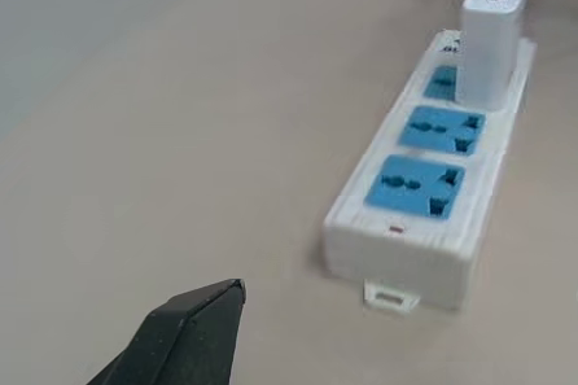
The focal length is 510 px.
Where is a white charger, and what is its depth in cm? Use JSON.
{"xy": [493, 29], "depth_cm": 20.5}
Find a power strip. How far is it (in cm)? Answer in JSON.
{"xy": [434, 193], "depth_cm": 19.3}
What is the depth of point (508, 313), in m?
0.197
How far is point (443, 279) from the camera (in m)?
0.185
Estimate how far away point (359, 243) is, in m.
0.189
